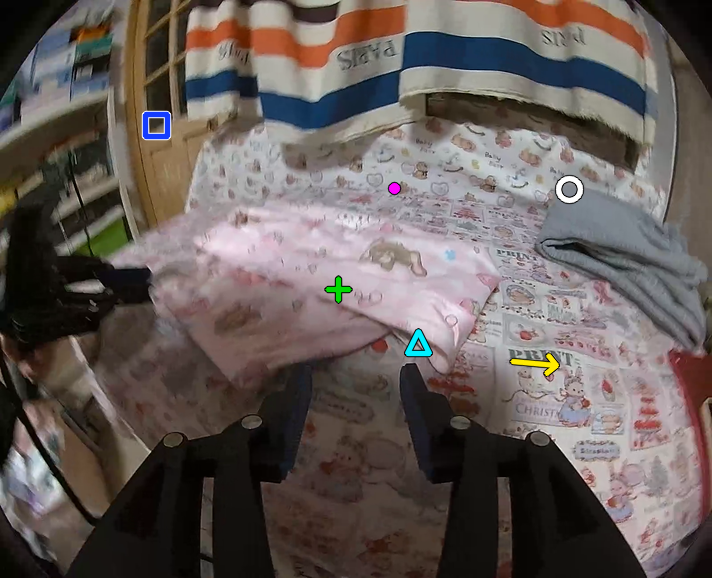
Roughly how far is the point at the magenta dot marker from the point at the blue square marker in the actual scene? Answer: about 116.7 cm
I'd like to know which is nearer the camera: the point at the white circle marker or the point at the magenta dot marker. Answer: the point at the white circle marker
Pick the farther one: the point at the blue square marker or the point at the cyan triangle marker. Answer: the point at the blue square marker
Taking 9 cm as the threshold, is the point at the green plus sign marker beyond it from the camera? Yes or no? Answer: yes
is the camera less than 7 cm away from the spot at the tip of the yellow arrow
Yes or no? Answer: no
